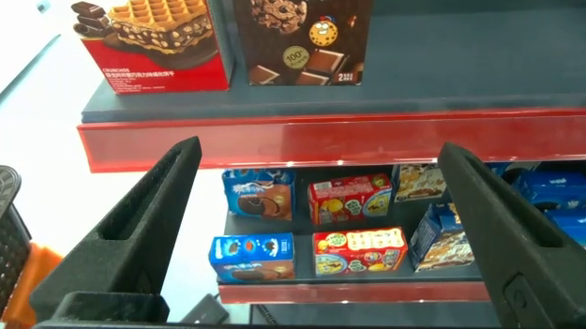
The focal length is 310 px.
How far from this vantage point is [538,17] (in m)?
0.289

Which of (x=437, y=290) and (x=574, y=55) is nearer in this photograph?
(x=574, y=55)

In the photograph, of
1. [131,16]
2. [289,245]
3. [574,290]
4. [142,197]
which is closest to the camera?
[574,290]

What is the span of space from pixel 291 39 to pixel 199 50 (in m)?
0.065

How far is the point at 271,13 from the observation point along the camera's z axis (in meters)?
0.196

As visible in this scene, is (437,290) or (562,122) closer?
(562,122)

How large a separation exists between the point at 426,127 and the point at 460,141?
1.20 inches

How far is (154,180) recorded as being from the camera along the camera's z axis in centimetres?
10.0

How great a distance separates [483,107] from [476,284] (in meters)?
0.417

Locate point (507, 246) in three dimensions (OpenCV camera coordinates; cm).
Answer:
(6.0, 2.3, 8.4)

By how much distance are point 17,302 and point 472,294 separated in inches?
24.69

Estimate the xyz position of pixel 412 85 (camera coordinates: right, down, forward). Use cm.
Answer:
(9.0, -6.0, 23.2)

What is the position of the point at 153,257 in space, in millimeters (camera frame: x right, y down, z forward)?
(-40, 27, 87)

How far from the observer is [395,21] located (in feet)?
0.968

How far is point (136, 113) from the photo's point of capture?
0.764 ft

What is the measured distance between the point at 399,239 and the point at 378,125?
1.067 ft

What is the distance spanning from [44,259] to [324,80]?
0.331 m

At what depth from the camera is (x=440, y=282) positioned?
509 mm

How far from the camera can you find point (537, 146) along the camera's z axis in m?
0.224

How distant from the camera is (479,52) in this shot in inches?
10.06

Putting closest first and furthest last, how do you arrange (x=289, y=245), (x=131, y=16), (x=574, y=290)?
(x=574, y=290) < (x=131, y=16) < (x=289, y=245)

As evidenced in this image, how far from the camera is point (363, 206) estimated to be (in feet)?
1.867
